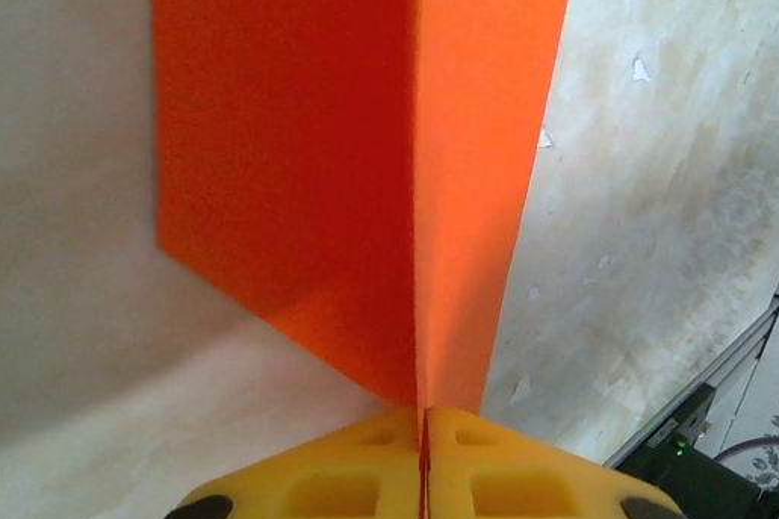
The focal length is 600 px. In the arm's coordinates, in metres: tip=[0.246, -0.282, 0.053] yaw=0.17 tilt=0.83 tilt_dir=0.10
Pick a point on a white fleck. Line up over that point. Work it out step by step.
White fleck: at (640, 76)
Spot straight below the gripper: (280, 327)
Error right in the picture ≈ 0.138 m
Error up in the picture ≈ 0.024 m
Picture right, in the arm's axes = (cos(yaw), sin(yaw)) = (cos(0.17), sin(0.17)) = (0.986, 0.169)
Picture up, in the arm's axes = (-sin(yaw), cos(yaw)) = (-0.169, 0.986)
Move = error right × picture right + error up × picture up = 0.138 × (0.986, 0.169) + 0.024 × (-0.169, 0.986) = (0.132, 0.047) m
Goal = tip + move = (0.246, -0.282) + (0.132, 0.047) = (0.378, -0.235) m
Length of the move = √(0.132² + 0.047²) = 0.140 m
Lined up before moving (within 0.02 m)? 0.140 ≥ 0.02, so no
